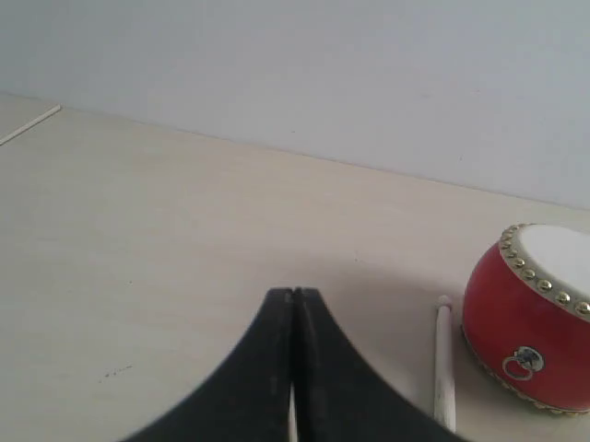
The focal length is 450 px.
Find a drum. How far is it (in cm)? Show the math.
Position in the image: (530, 322)
Endpoints: (525, 224), (525, 400)
Apparent span = 400 - 224 = 176 px
True span ~ 13.6 cm
Distance = focal length * true span / apparent span = 450 * 13.6 / 176 = 34.8 cm
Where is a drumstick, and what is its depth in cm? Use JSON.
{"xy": [444, 369], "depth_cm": 36.8}
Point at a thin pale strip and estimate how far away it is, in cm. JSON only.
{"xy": [29, 124], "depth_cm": 61.4}
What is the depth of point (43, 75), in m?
0.662
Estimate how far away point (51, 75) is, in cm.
66.1
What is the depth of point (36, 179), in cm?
50.6
